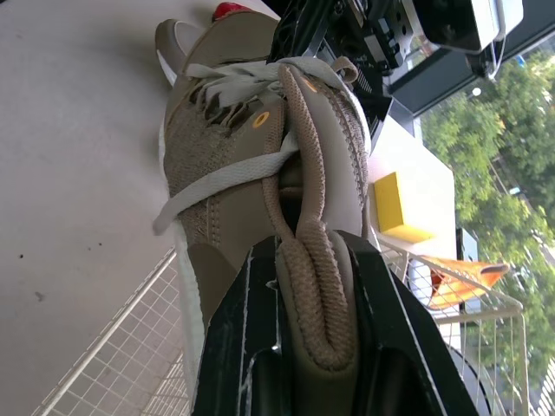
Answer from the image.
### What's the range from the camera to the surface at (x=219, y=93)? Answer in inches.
approx. 5.6 in

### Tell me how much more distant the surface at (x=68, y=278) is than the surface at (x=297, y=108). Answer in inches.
approx. 6.9 in

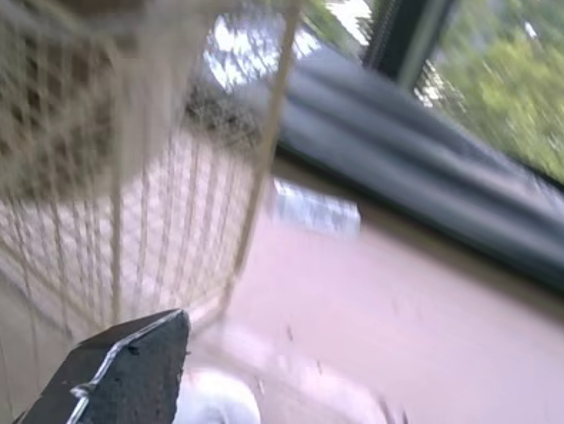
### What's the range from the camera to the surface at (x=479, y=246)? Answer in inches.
approx. 16.5 in

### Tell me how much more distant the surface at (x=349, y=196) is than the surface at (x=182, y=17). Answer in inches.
approx. 10.1 in

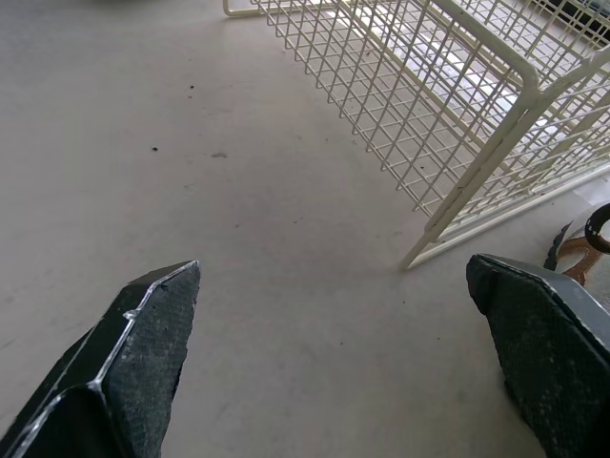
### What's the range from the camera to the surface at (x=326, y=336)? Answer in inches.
approx. 6.1 in

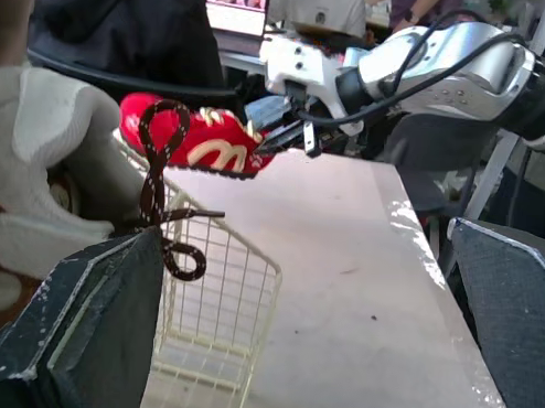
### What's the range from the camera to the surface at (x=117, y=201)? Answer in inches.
approx. 6.8 in

